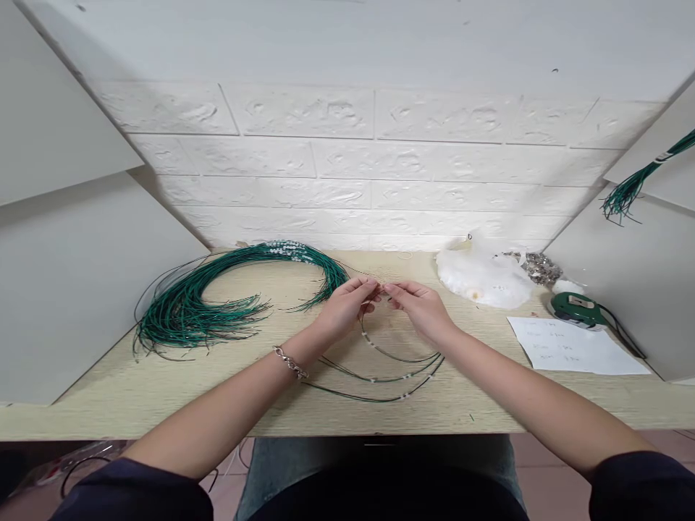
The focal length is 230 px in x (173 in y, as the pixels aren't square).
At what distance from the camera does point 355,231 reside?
49.8 cm

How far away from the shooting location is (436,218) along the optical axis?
0.45 m

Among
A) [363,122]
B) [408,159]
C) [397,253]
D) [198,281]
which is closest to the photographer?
[363,122]

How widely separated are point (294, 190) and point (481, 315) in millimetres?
436

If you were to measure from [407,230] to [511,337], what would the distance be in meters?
0.32

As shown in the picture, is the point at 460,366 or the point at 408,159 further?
the point at 408,159

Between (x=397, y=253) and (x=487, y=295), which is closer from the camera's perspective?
(x=487, y=295)

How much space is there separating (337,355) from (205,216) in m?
0.43

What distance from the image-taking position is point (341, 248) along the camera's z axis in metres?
0.54

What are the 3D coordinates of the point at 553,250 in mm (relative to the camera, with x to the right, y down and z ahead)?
(458, -30, 461)

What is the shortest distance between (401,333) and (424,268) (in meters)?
0.20

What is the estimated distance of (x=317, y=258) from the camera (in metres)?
0.47

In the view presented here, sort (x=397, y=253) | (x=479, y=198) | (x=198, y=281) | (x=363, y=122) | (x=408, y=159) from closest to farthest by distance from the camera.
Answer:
(x=363, y=122), (x=408, y=159), (x=479, y=198), (x=198, y=281), (x=397, y=253)

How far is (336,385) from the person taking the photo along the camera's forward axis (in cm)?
28.8

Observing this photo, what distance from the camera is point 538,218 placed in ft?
1.40

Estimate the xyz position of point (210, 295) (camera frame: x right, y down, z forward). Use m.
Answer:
(-0.234, 0.079, 0.432)

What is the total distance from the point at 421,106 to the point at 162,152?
40.0 centimetres

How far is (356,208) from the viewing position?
1.473ft

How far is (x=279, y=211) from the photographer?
475mm

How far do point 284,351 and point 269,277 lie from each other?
23.8 cm

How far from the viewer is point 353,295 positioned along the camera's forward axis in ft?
0.95

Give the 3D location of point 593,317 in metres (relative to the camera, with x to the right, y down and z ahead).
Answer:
(0.383, 0.118, 0.314)

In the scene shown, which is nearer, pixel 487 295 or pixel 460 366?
pixel 460 366
